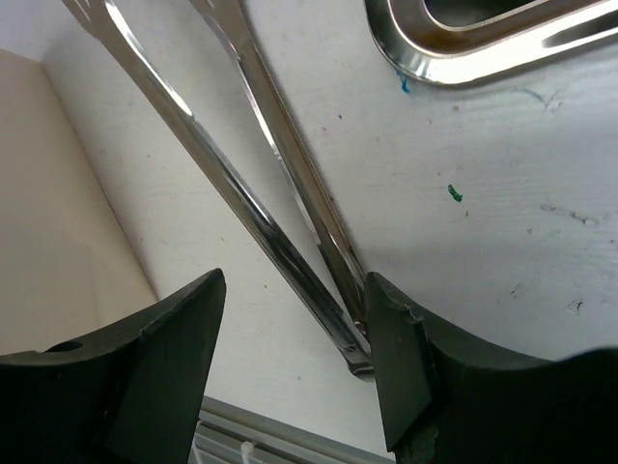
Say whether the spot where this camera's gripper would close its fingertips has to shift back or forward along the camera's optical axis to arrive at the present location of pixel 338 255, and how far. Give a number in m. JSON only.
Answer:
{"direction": "forward", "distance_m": 0.050}

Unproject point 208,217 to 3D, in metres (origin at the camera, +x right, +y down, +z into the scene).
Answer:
(-0.068, -0.013, 0.254)

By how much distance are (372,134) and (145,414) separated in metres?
0.142

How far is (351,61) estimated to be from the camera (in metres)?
0.170

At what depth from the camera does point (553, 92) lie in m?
0.132

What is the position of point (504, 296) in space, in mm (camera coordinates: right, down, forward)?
(83, 25, 159)

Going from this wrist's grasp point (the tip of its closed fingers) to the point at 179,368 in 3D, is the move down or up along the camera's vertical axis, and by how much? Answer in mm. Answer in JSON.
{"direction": "down", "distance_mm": 19}

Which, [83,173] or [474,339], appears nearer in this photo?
[474,339]

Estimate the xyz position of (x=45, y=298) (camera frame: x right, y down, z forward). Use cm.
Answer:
(-17.9, 4.1, 25.4)

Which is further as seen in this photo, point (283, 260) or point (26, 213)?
point (26, 213)

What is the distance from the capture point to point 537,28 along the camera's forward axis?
0.411 feet

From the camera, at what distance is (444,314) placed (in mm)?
177

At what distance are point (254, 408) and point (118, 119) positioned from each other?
23.9 cm

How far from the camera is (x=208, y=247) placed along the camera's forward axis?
0.859ft

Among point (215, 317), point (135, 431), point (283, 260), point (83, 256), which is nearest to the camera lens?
point (135, 431)

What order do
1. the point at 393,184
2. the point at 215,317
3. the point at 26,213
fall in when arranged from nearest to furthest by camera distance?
the point at 215,317 < the point at 393,184 < the point at 26,213

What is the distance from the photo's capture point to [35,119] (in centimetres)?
29.4

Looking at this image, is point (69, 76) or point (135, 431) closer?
point (135, 431)

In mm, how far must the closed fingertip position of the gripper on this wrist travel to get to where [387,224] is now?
59

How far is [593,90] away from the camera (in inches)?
4.96

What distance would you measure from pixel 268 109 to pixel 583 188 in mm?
147

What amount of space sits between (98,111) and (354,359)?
0.266 meters

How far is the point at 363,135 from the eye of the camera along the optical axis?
0.177 meters

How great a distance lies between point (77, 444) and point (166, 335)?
0.105 ft

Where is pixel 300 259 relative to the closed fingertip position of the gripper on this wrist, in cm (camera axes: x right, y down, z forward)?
(0.2, -0.5, 5.5)

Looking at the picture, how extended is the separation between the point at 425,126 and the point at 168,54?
0.558 ft

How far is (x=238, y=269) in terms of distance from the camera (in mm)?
250
